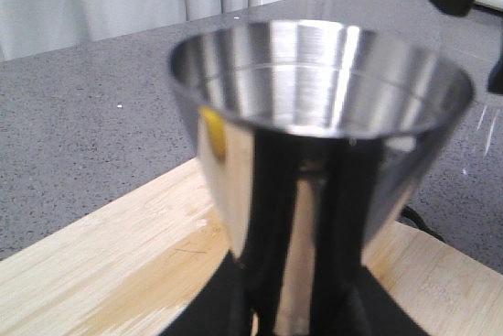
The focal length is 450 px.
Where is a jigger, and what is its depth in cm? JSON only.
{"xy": [317, 121], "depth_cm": 10.8}
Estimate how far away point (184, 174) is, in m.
0.355
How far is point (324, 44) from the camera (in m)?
0.102
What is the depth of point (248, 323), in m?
0.075
